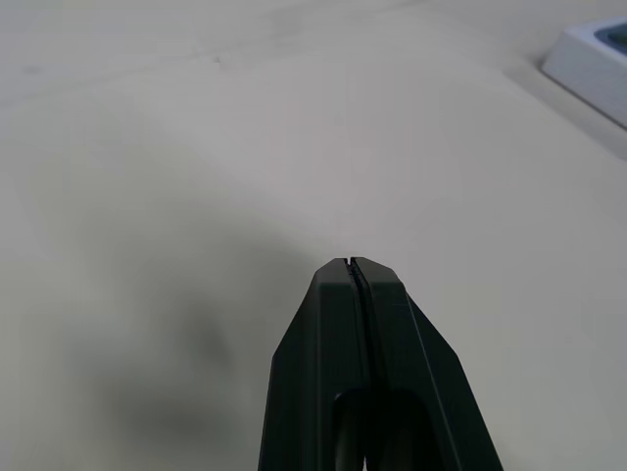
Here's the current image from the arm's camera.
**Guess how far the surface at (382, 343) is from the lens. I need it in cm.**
6.2 centimetres

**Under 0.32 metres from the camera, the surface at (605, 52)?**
yes

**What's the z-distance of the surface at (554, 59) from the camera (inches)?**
8.7 inches

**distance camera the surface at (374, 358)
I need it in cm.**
6.2 centimetres

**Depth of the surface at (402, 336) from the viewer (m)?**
0.064 metres

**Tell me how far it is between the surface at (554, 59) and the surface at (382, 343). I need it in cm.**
23.9 centimetres

